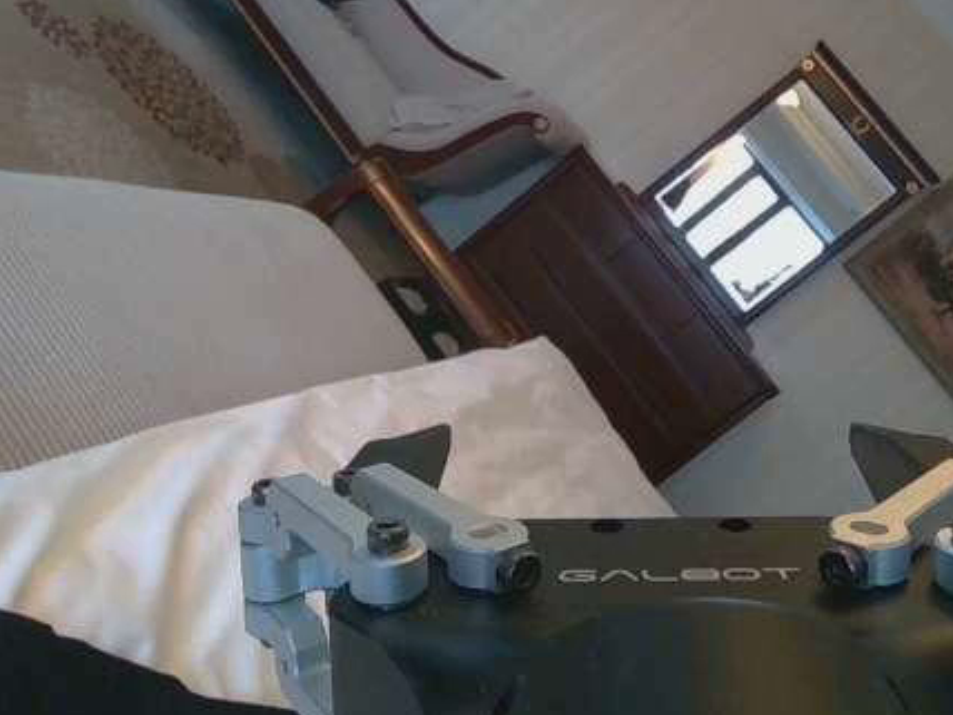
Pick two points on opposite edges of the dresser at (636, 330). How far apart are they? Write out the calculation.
True span ~ 113.5 cm
Opposite edges: (522, 197), (723, 432)
Apparent span = sqrt((723 - 522)**2 + (432 - 197)**2) = 309 px
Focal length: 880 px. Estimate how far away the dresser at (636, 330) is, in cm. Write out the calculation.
Distance = focal length * true span / apparent span = 880 * 113.5 / 309 = 323.2 cm
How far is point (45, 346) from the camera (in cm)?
84.0
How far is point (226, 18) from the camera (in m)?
3.627
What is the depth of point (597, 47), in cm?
373.2
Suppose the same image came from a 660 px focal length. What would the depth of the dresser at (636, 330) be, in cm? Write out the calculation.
Distance = focal length * true span / apparent span = 660 * 113.5 / 309 = 242.4 cm
